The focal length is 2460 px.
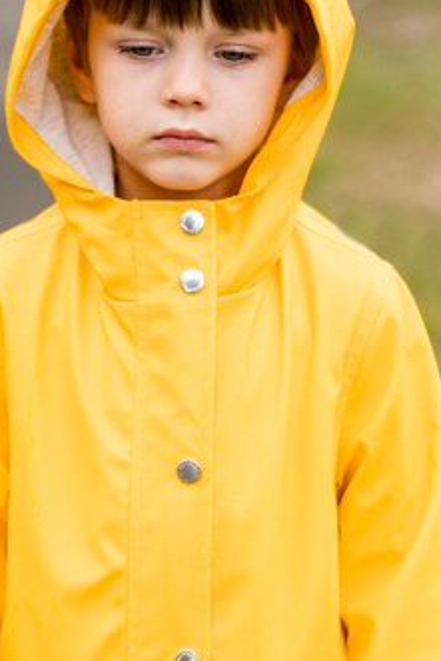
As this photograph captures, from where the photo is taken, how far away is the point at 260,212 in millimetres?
2433

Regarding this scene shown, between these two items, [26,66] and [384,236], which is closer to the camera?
[26,66]

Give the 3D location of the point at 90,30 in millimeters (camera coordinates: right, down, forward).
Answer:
(-132, -304, 2508)

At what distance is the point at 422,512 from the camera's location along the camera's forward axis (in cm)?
247

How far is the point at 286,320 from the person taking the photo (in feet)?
8.03

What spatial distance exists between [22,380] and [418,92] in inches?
379

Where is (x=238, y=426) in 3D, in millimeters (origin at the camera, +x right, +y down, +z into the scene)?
(18, 94, 2421)

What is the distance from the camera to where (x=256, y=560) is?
7.91 ft

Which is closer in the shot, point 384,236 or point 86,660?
point 86,660

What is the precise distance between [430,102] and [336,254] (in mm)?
9173

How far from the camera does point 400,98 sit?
38.3 feet

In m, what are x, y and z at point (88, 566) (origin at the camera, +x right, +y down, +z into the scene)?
(-0.13, 0.23, 2.43)

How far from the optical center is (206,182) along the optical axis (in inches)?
96.2

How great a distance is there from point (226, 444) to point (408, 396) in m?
0.19

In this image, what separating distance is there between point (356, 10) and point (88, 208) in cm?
1376

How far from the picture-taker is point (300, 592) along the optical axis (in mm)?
2448

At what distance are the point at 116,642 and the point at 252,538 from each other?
168mm

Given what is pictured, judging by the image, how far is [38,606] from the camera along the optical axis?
8.07 ft

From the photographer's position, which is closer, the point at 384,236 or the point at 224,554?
the point at 224,554

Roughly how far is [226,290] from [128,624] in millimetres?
342

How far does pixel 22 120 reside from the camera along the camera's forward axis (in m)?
2.57
